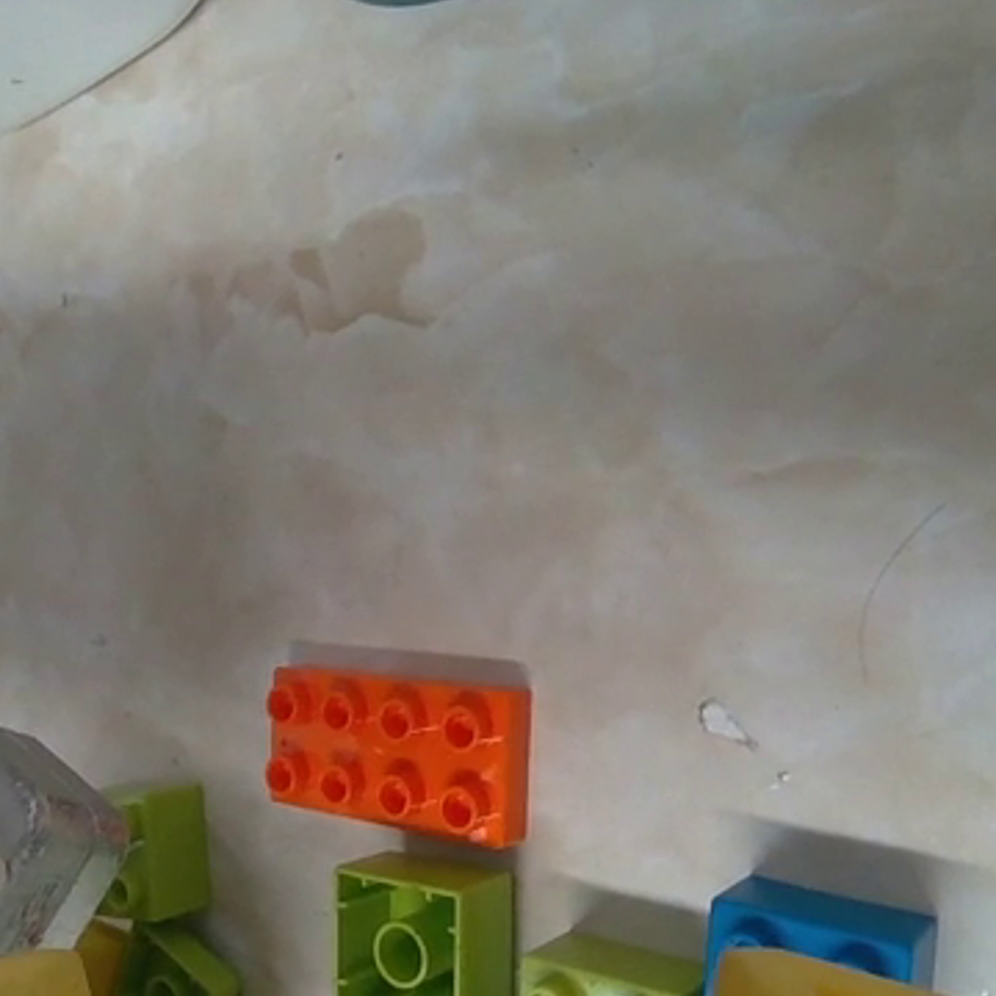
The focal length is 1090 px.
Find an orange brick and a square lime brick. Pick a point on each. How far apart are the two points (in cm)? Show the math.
Orange brick: at (408, 753), depth ≈ 22.8 cm
Square lime brick: at (161, 883), depth ≈ 26.9 cm
Difference across the image ≈ 7.1 cm
Depth difference = 26.9 - 22.8 = 4.1 cm
Distance = √(difference across the image² + depth difference²) = √(7.1² + 4.1²) = 8.2 cm
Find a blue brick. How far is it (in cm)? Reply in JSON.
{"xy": [776, 914], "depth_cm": 17.4}
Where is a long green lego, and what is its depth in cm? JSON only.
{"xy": [427, 928], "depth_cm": 21.5}
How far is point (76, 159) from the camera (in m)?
0.313
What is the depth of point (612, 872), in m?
0.212
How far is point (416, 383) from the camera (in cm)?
24.0
